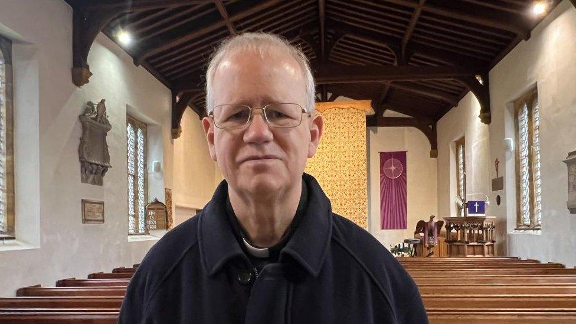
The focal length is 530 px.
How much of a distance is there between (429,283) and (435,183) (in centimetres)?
1088

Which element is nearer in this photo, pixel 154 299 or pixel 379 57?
pixel 154 299

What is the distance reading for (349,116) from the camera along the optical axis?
11953 mm

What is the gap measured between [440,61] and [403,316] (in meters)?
9.43

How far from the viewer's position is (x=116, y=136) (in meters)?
7.59

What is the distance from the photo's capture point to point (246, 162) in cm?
103

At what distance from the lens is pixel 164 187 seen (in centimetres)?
941

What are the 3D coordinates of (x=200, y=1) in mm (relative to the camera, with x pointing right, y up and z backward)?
(-1099, 2026, -6750)

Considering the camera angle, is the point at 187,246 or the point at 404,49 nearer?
the point at 187,246

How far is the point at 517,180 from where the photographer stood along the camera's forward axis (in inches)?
335

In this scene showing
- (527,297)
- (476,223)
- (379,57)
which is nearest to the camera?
(527,297)

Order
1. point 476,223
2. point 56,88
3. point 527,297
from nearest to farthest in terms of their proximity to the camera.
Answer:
point 527,297, point 56,88, point 476,223

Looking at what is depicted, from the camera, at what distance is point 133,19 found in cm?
739

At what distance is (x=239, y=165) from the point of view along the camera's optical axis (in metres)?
1.04

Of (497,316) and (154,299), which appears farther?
(497,316)

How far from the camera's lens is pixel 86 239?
6.51 m

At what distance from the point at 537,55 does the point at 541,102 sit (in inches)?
26.5

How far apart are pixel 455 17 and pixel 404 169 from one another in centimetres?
718

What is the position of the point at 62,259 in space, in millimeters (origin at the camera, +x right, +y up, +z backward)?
(-2476, -1077, -5883)

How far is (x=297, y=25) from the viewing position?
10234 millimetres

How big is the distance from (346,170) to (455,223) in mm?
3277

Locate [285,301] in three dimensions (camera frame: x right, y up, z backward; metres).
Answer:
(0.00, -0.27, -1.03)

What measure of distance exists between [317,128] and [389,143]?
13.7 meters
